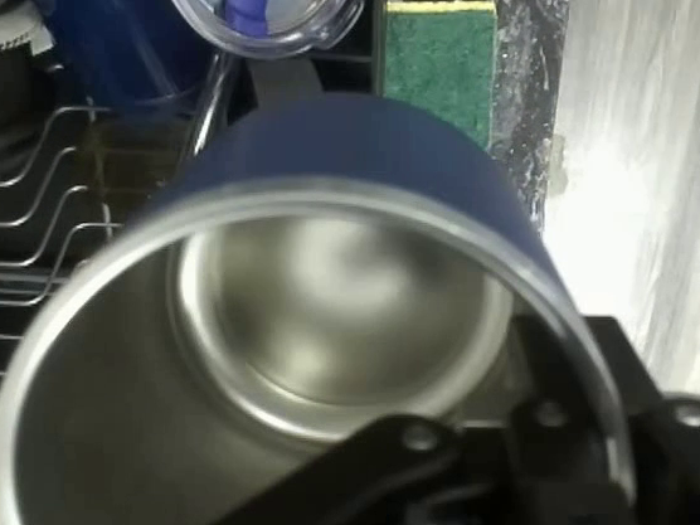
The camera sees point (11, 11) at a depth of 34.0 cm.
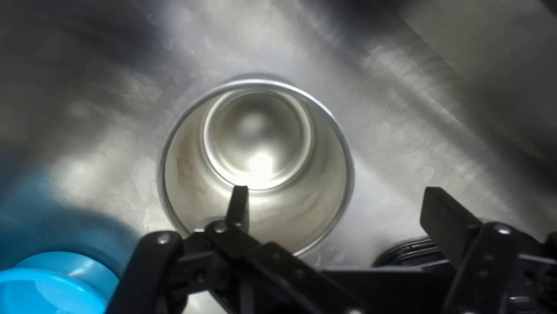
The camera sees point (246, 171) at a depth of 24.0 cm.
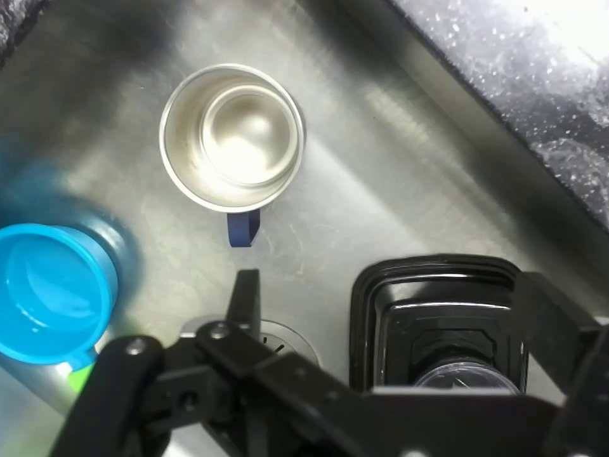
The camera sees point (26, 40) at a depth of 27.2 cm.
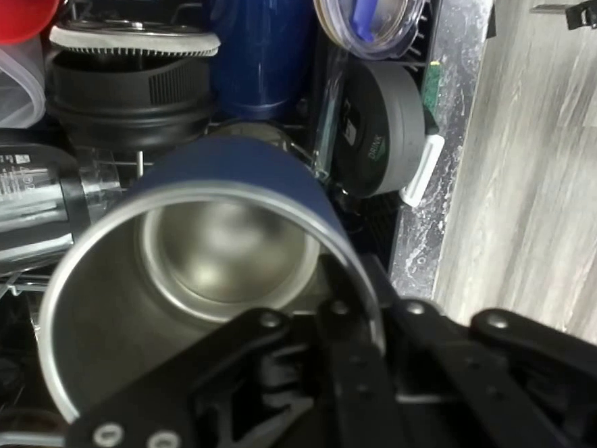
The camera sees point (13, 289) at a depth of 36.4 cm.
